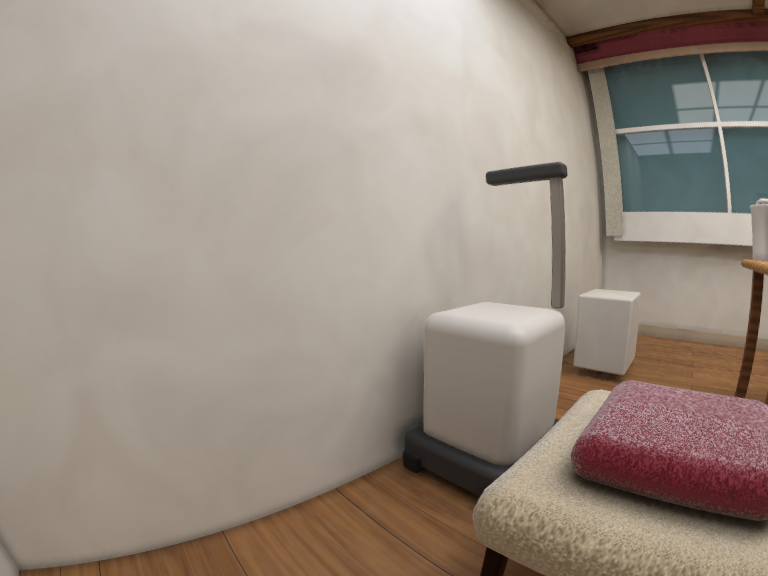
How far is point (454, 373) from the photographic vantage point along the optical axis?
0.973 m

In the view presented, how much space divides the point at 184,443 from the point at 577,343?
1.938m

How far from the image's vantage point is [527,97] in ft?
5.461

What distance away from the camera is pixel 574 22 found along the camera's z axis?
78.18 inches

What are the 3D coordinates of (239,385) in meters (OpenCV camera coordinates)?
(-0.356, 0.240, 0.788)

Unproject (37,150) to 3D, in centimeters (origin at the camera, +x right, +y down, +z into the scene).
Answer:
(-72.1, -28.6, 42.8)

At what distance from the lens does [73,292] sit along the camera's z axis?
52.2cm

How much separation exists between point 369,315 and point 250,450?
0.519m

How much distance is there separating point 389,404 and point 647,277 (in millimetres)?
2621

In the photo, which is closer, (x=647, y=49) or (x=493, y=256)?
(x=493, y=256)

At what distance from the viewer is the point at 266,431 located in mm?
838

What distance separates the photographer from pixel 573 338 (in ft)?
7.498

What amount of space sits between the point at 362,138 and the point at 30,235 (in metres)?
0.908

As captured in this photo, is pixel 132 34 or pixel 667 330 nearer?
pixel 132 34

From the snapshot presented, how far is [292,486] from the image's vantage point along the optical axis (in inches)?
35.13

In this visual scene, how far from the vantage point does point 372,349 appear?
3.465 feet

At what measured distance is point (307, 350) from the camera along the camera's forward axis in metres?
0.910

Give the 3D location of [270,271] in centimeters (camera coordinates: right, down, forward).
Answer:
(-27.9, -4.1, 82.8)

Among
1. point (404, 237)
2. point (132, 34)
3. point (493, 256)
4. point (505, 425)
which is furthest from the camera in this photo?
point (493, 256)

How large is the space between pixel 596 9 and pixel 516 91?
4.776ft

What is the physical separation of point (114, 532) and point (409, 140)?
4.805 feet

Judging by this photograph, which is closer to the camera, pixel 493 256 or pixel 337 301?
pixel 337 301

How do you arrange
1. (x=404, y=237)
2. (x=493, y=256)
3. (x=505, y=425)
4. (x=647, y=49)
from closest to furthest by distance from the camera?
(x=505, y=425), (x=404, y=237), (x=493, y=256), (x=647, y=49)
